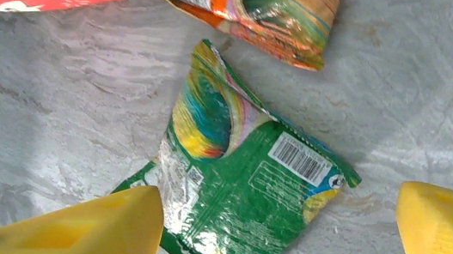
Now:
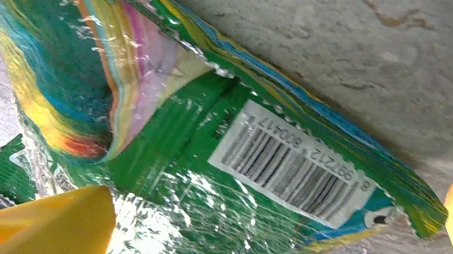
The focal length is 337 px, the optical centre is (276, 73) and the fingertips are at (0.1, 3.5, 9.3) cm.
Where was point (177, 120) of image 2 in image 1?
[256, 138]
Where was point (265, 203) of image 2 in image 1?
[288, 174]
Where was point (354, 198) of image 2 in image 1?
[323, 170]
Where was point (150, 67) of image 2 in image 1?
[247, 118]
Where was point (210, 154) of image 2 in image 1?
[268, 151]
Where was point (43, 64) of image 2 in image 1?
[202, 117]
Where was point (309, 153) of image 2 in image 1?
[306, 151]
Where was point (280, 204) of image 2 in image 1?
[295, 174]
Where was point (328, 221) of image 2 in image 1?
[314, 182]
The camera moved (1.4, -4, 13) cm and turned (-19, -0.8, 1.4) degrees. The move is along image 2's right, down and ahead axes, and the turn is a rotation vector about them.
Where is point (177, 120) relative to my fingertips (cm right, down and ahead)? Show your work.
Same point in image 1: (256, 138)
Lens distortion: small
With the camera's turn undone = (256, 138) rotated by (19, 0.8, -1.4) degrees = (261, 26)
Parallax in y = 26 - 120 = -94 px
Pixels from centre = 26 - 73 = -47 px
Depth = (focal length × move down - pixels from centre × move ahead) / parallax = (337 × (-4) - (-47) × 13) / (-94) = (-1348 - (-611)) / (-94) = -737 / (-94) = 7.8 cm
Right of the camera = (x - centre x) × depth / focal length = (177 - 276) × 7.8 / 337 = -2.3 cm
Down from the camera = (y - centre y) × depth / focal length = (120 - 73) × 7.8 / 337 = 1.1 cm
Offset = (right, down, depth) - fingertips = (-2.3, 1.1, 7.8) - (0.1, 3.5, 9.3) = (-2.4, -2.4, -1.5) cm
If I closed now, would that point be between the fingertips? no
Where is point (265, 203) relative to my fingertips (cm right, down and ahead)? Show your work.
Same point in image 1: (288, 174)
Lens distortion: small
With the camera's turn undone = (288, 174) rotated by (19, 0.8, -1.4) degrees = (293, 59)
Parallax in y = 59 - 203 = -144 px
Pixels from centre = 59 - 73 = -14 px
Depth = (focal length × move down - pixels from centre × move ahead) / parallax = (337 × (-4) - (-14) × 13) / (-144) = (-1348 - (-182)) / (-144) = -1166 / (-144) = 8.1 cm
Right of the camera = (x - centre x) × depth / focal length = (265 - 276) × 8.1 / 337 = -0.3 cm
Down from the camera = (y - centre y) × depth / focal length = (203 - 73) × 8.1 / 337 = 3.1 cm
Offset = (right, down, depth) - fingertips = (-0.3, 3.1, 8.1) - (0.1, 3.5, 9.3) = (-0.4, -0.4, -1.2) cm
If I closed now, would that point be between the fingertips? yes
